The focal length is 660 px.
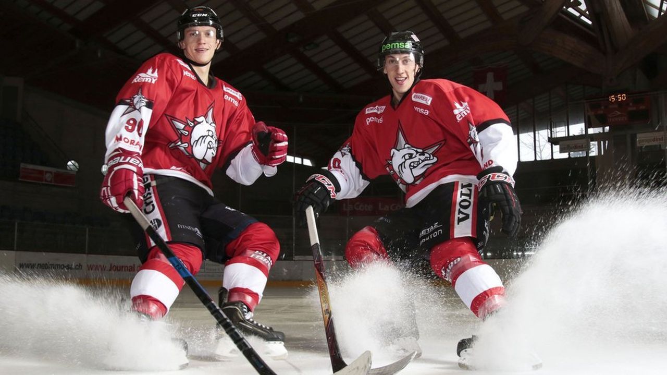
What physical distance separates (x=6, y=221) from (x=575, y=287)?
25.9ft

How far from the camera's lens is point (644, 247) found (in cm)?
253

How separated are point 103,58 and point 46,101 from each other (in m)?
1.73

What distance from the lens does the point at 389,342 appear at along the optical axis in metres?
2.51

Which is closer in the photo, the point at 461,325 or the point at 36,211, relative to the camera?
the point at 461,325

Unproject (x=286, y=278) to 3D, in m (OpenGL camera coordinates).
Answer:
(-0.79, -1.55, -11.16)

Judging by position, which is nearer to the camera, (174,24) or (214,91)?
(214,91)

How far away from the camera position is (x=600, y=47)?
12352 mm

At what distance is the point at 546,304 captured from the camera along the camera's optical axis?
91.4 inches

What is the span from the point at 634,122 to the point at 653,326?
26.6 ft

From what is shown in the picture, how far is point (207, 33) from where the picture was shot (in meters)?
2.76

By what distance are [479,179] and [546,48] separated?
37.2ft

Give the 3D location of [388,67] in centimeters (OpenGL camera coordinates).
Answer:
(23, 50, -275)

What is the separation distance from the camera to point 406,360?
2049mm

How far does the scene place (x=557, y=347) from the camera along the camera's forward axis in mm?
2410

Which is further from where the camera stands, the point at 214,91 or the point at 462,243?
the point at 214,91

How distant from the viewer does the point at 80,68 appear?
12.2 metres

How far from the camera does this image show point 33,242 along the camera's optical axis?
343 inches

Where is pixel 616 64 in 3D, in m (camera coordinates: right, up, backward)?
(5.10, 2.20, -11.80)

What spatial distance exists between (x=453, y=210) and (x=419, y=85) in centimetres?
58

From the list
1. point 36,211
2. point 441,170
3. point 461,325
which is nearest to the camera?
point 441,170

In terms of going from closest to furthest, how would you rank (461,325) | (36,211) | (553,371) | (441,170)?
(553,371), (441,170), (461,325), (36,211)

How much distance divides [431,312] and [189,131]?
7.53ft
